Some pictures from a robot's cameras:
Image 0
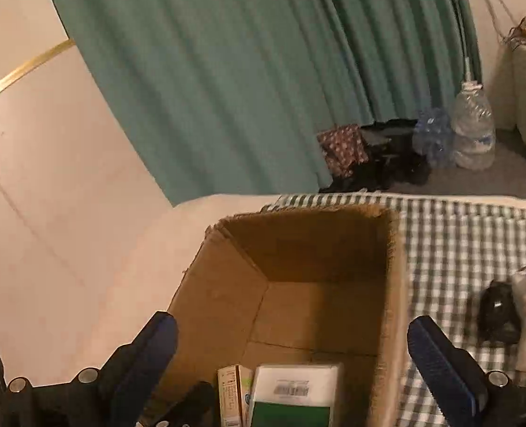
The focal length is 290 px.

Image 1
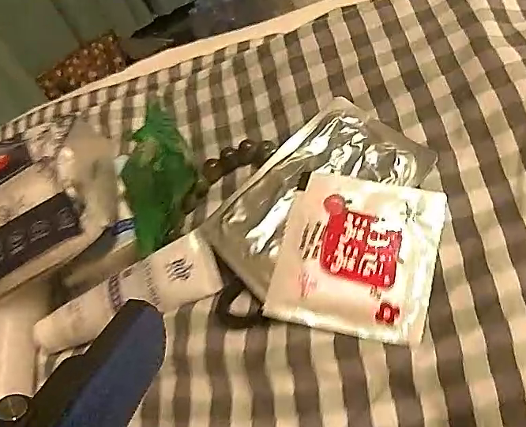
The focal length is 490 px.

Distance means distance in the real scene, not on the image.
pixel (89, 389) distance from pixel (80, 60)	170.0 centimeters.
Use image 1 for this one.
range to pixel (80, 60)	156.6 centimeters.
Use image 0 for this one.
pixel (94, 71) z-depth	60.9 centimeters.
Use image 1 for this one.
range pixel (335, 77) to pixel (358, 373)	15.2 centimeters.
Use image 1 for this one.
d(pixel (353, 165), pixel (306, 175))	2.2 centimeters.
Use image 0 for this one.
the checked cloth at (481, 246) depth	30.6 centimeters.
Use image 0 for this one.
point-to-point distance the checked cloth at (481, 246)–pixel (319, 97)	145.7 centimeters.
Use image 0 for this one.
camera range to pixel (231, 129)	97.9 centimeters.
